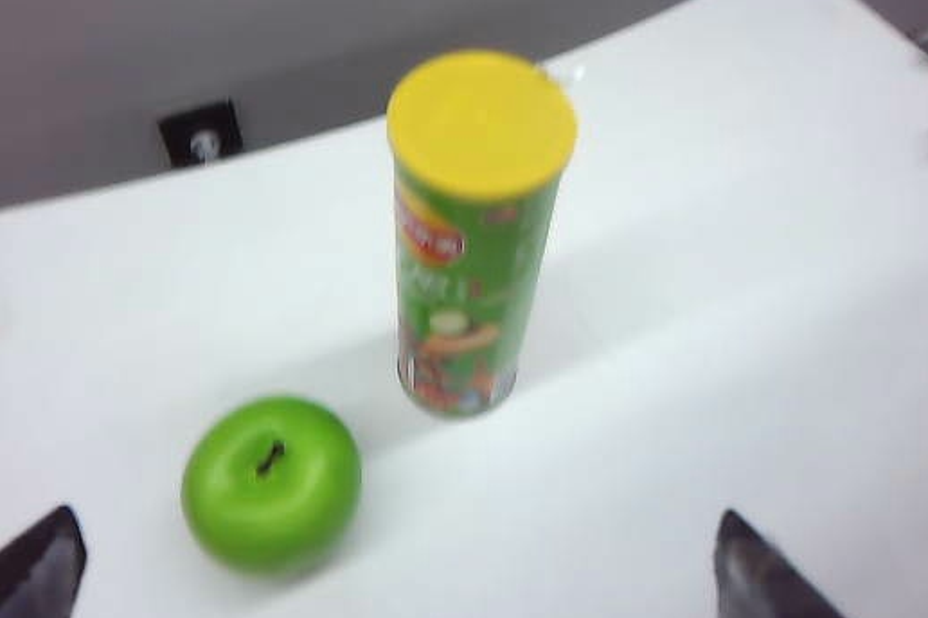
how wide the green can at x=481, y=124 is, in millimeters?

61 mm

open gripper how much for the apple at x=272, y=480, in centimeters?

7.6 cm

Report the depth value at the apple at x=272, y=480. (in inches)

13.9 in

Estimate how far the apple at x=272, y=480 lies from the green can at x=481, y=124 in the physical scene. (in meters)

0.182 m

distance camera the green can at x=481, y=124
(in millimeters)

298 mm

